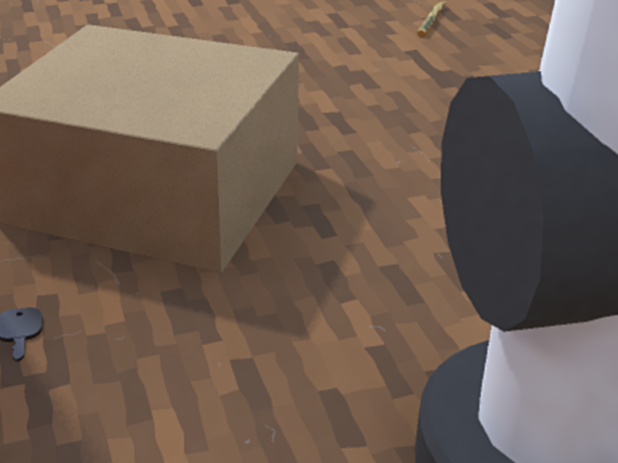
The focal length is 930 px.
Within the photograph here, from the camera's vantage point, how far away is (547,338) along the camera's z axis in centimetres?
37.3

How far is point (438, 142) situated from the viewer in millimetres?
726

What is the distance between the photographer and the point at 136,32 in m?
0.675

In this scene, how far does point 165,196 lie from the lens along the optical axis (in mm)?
561

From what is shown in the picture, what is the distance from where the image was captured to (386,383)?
50.4 centimetres

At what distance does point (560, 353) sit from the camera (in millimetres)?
373

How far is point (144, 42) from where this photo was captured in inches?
26.01

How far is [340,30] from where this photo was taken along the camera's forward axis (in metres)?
0.915

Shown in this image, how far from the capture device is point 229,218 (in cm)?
57.3
